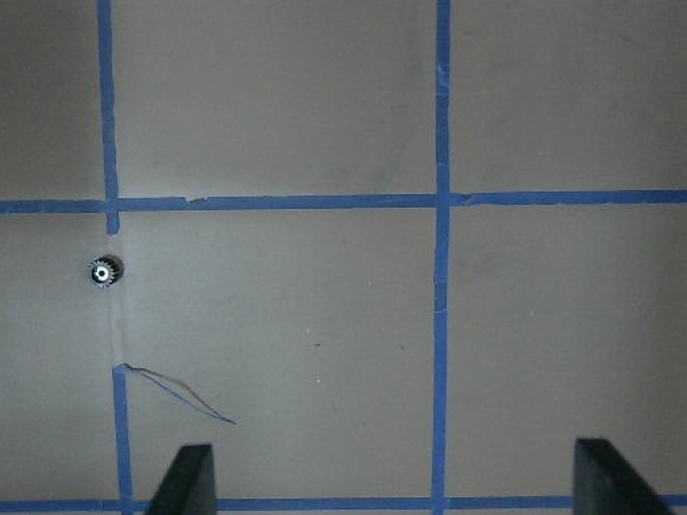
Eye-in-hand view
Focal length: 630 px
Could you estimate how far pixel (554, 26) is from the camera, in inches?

17.4 inches from the camera.

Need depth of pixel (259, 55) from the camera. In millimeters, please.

About 448 millimeters.

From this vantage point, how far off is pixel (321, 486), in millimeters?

Roughly 501 millimeters from the viewpoint.

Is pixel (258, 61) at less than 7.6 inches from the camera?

no

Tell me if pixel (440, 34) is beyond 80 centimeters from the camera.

no

